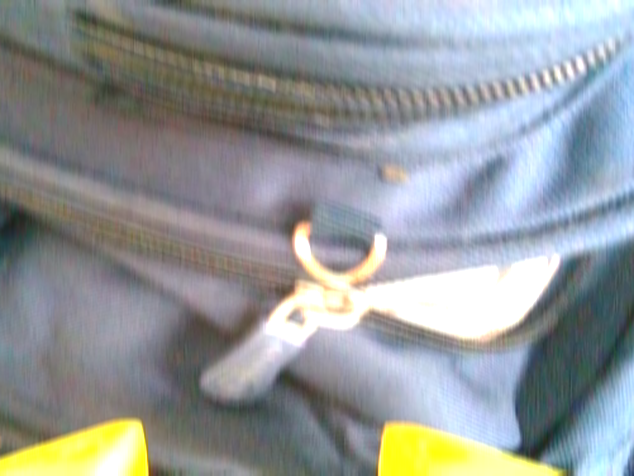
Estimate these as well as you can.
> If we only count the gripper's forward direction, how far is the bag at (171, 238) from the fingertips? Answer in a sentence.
Only counting the approach direction, the bag at (171, 238) is forward of the fingertip plane by 2.0cm.
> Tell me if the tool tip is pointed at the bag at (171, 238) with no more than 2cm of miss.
No
